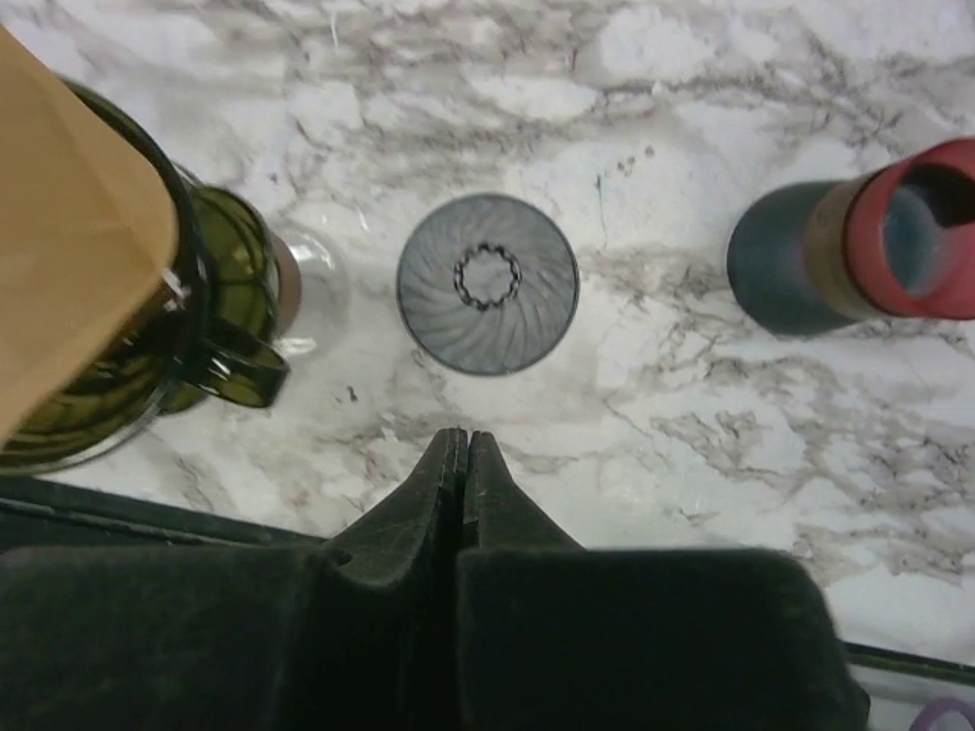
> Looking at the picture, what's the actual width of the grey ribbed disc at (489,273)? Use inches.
Roughly 4.3 in.
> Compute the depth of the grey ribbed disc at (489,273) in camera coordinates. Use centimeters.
Roughly 35.9 cm.
